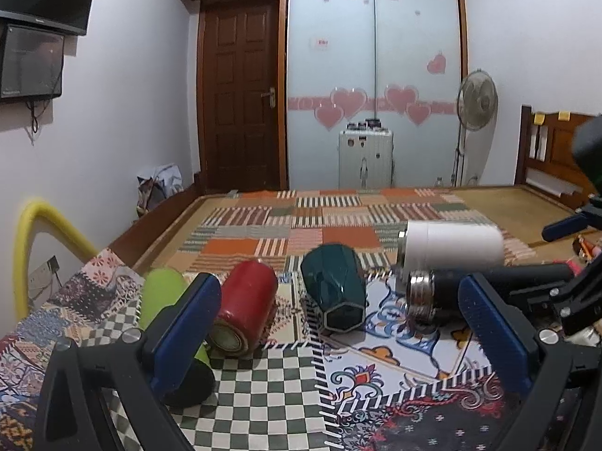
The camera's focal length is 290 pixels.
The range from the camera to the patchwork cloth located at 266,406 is 18.0 cm.
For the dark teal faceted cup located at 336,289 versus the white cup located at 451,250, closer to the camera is the dark teal faceted cup.
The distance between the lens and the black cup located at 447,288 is 25.9 cm.
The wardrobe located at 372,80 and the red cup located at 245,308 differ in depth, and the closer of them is the red cup.
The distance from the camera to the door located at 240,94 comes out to 255.4 cm.
